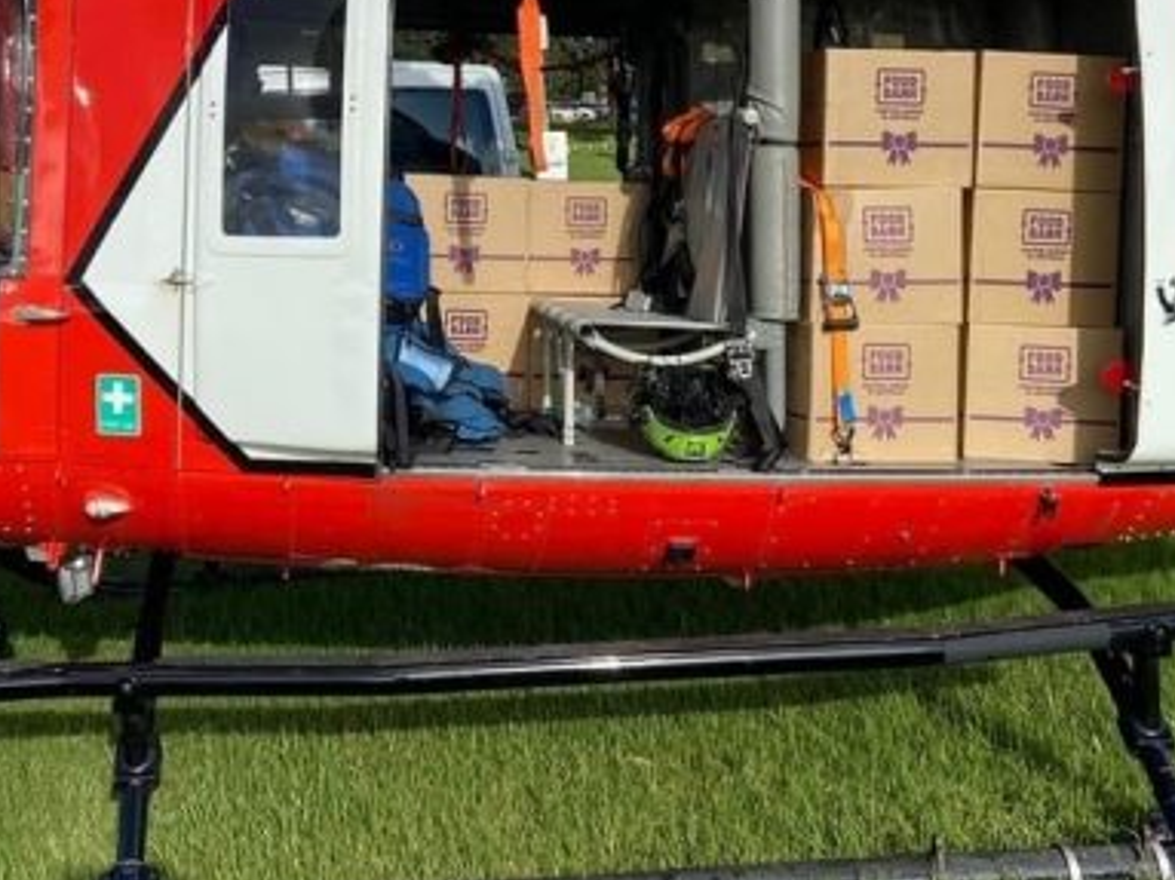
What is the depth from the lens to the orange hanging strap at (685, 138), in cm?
413.9
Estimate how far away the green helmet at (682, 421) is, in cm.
364.5
